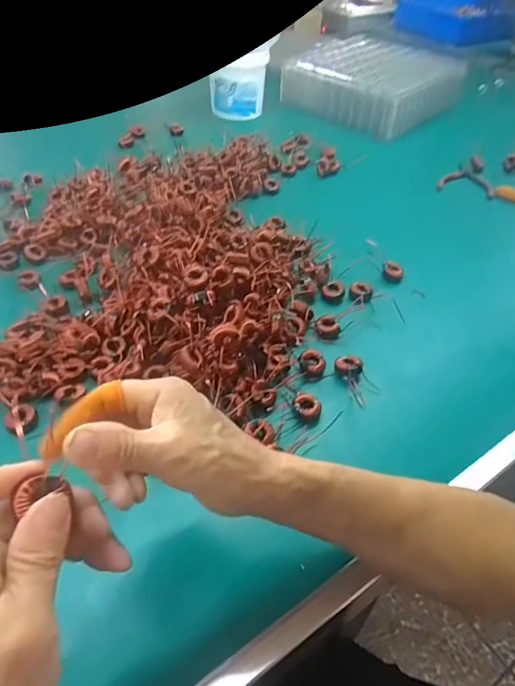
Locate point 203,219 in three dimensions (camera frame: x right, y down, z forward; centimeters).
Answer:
(-6.9, -15.7, 58.3)

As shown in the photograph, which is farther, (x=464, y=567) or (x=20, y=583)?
(x=464, y=567)

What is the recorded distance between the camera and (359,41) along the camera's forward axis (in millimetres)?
1033

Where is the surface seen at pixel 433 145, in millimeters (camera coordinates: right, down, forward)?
(320, -359, 837)

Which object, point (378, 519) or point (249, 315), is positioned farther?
point (249, 315)

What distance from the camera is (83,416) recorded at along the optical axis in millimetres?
275

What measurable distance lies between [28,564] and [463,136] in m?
0.893

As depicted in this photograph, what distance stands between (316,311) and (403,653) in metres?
0.761

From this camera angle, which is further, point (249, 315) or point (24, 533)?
point (249, 315)

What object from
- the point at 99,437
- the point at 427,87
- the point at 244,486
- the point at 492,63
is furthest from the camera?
the point at 492,63

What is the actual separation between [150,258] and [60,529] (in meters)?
0.327

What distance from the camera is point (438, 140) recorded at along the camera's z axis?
33.13 inches

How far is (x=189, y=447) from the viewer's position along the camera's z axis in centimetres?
25.4

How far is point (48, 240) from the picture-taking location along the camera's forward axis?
0.593 metres

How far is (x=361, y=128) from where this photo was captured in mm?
889

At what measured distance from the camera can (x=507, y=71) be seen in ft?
3.670

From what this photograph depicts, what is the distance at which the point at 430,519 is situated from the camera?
30.1 centimetres

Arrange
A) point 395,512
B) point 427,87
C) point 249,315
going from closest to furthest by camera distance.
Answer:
point 395,512
point 249,315
point 427,87

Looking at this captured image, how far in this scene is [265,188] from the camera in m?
0.716

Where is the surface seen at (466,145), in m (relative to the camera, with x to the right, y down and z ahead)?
(0.358, -0.339, 0.786)

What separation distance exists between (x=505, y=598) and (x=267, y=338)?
11.36 inches

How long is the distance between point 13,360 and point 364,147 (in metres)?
0.752
